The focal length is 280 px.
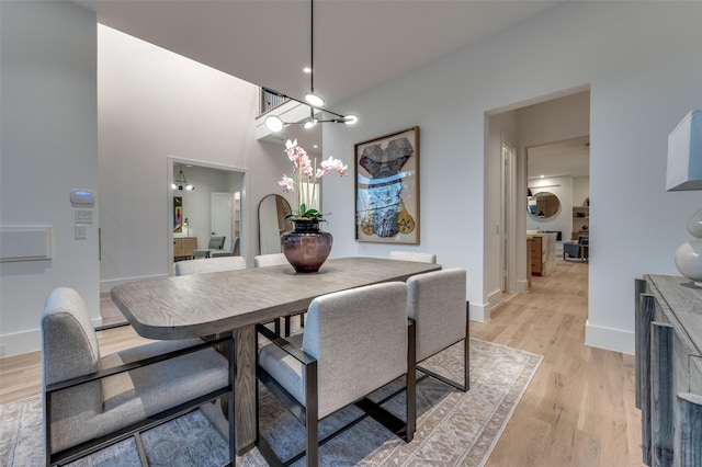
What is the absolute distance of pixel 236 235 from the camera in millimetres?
7910

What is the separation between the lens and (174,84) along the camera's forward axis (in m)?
4.78

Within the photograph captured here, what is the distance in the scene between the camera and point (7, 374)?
1952 mm

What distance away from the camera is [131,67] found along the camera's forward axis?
14.3ft

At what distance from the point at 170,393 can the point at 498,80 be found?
339 cm

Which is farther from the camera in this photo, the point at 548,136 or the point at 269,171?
the point at 269,171

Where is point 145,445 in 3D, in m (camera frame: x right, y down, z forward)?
(-0.96, 0.99, 1.32)

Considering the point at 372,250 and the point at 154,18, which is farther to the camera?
the point at 372,250

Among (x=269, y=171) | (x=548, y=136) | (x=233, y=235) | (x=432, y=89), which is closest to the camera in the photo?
(x=432, y=89)

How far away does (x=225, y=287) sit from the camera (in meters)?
1.41

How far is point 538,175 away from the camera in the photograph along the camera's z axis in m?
9.16

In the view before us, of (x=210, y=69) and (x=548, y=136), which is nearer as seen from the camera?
(x=548, y=136)

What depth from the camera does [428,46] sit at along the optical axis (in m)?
2.98

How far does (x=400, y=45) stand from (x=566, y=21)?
4.67 ft

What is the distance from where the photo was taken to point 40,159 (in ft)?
7.50

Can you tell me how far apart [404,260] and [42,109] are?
10.6 ft

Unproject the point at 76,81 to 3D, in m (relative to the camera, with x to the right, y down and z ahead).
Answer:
(-2.36, -1.31, 2.45)

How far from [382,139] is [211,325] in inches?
128

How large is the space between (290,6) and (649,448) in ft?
11.7

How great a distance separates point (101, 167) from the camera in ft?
13.5

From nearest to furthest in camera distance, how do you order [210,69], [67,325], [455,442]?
[67,325] < [455,442] < [210,69]

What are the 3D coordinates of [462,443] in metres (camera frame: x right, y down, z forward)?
(0.52, 0.98, 1.33)

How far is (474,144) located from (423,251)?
1263 millimetres
